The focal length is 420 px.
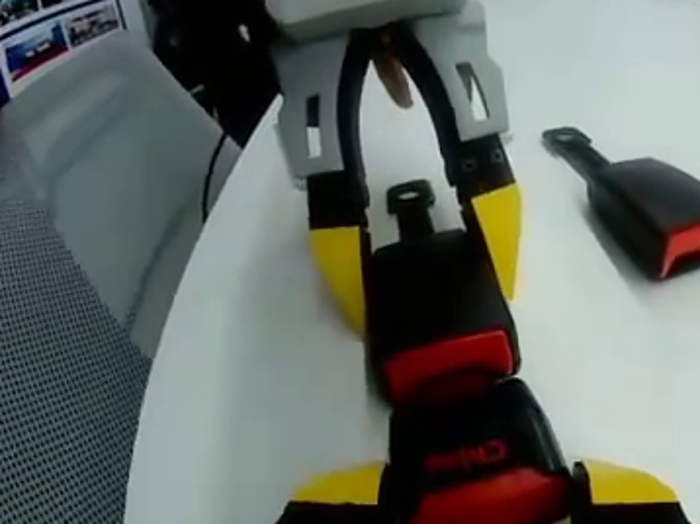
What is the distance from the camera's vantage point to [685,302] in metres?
0.132

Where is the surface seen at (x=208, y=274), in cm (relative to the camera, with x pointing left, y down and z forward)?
(9.6, 0.7, 26.5)

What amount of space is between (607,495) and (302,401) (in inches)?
4.87

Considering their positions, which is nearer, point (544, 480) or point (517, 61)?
point (544, 480)

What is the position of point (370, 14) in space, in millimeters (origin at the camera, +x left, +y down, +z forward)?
(-2, -89, 132)

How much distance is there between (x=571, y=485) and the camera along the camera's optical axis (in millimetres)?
88

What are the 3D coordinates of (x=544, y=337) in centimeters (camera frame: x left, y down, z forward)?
(-7.6, 3.0, 14.8)

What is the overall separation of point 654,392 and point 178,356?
0.750 ft

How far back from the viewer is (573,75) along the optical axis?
354mm

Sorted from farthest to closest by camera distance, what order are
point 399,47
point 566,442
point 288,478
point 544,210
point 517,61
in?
1. point 517,61
2. point 544,210
3. point 399,47
4. point 288,478
5. point 566,442

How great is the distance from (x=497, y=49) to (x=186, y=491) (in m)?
0.575

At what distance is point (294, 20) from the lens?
0.406 feet

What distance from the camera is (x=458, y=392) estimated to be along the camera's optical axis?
4.95 inches

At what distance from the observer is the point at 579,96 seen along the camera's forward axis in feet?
1.013

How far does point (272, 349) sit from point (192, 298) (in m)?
0.088

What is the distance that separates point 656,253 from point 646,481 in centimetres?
11.0

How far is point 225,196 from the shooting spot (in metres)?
0.353

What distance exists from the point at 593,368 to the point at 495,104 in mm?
115

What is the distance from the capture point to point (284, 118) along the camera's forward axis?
0.559ft

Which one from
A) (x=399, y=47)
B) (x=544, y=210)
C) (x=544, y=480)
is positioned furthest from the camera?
(x=544, y=210)

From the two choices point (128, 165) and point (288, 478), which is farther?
point (128, 165)

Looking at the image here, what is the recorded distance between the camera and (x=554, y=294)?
16.2 cm

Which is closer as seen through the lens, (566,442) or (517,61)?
(566,442)
